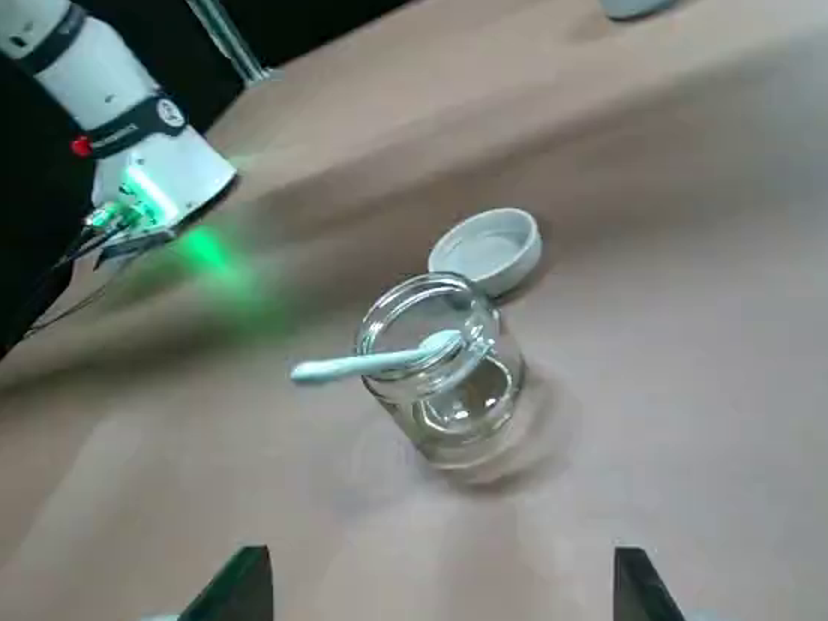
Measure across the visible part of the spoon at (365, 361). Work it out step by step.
Actual size ≈ 8.0 cm
Edge pixels: (291, 379), (460, 340)
Size in pixels = √((460 − 291)² + (379 − 340)²) = 173 px
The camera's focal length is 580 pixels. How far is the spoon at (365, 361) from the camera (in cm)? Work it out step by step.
Depth = focal length × actual size ÷ size in pixels = 580 × 8.0 ÷ 173 = 26.8 cm
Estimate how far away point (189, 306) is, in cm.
61.3
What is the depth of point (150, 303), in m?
0.67
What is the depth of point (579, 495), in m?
0.27
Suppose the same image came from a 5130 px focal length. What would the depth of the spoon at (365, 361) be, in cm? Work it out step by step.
Depth = focal length × actual size ÷ size in pixels = 5130 × 8.0 ÷ 173 = 237.2 cm
